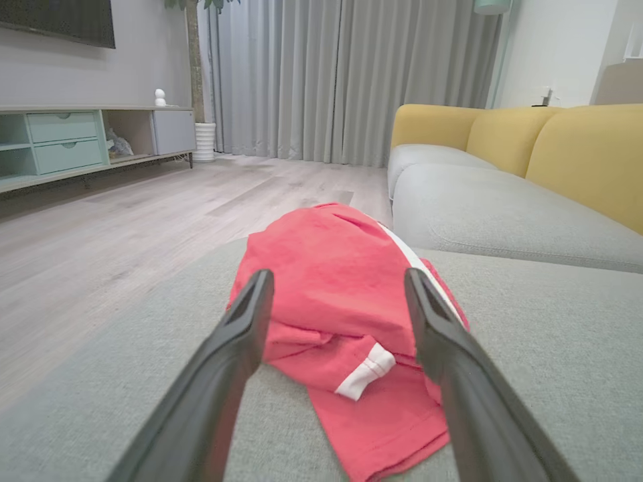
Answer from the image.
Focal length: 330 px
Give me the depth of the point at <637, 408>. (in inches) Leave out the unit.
8
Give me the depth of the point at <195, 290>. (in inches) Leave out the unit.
15
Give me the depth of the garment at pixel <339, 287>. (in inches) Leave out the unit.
10
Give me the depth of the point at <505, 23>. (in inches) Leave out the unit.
116
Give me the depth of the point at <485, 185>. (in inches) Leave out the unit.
42
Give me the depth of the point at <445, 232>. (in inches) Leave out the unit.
27
